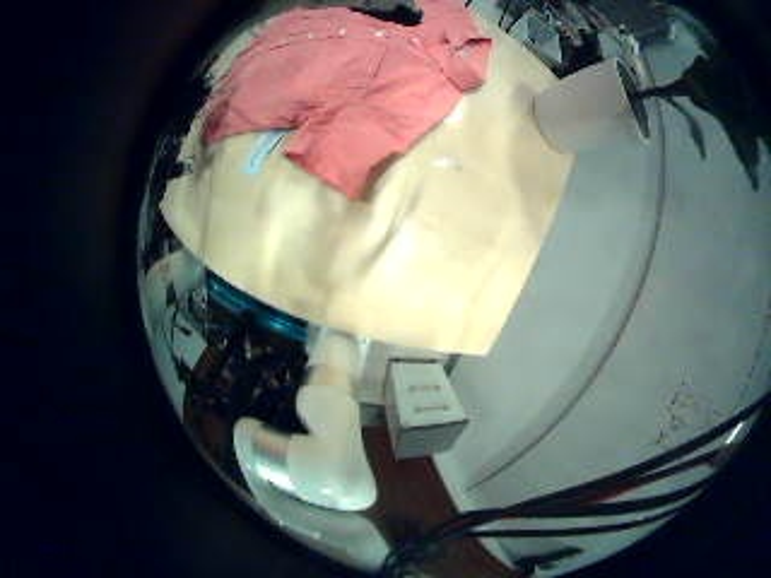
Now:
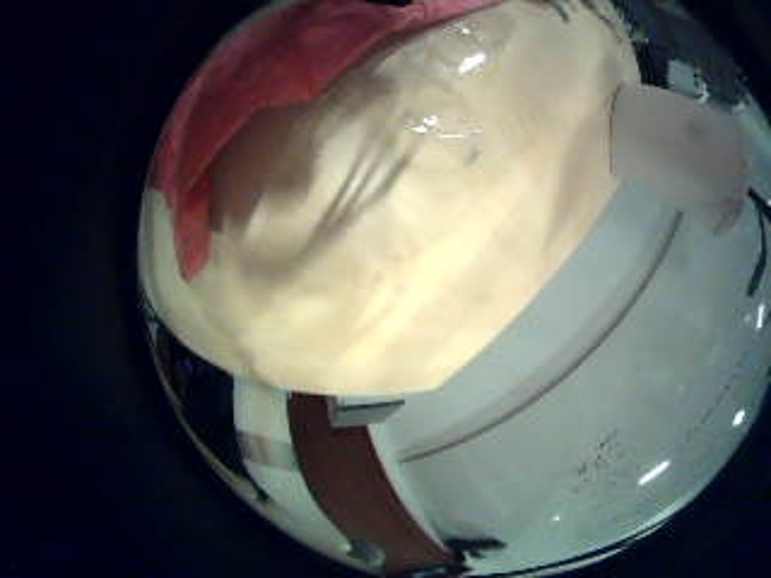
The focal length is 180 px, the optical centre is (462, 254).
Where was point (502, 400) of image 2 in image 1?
[559, 394]
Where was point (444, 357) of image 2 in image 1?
[481, 307]
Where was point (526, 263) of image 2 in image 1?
[515, 222]
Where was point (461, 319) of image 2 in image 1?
[483, 263]
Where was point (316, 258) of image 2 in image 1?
[403, 216]
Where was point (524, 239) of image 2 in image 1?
[504, 205]
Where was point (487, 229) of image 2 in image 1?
[478, 200]
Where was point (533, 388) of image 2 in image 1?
[586, 372]
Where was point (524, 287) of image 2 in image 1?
[523, 242]
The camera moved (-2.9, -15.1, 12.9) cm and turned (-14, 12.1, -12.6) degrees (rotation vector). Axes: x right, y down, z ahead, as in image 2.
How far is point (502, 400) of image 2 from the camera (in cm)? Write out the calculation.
Match in image 1: (559, 394)
Lens distortion: too large to triangulate
Depth by eye ≈ 62.8 cm
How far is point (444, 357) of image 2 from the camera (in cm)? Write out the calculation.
Match in image 1: (481, 307)
Lens distortion: too large to triangulate
Depth by eye ≈ 26.7 cm
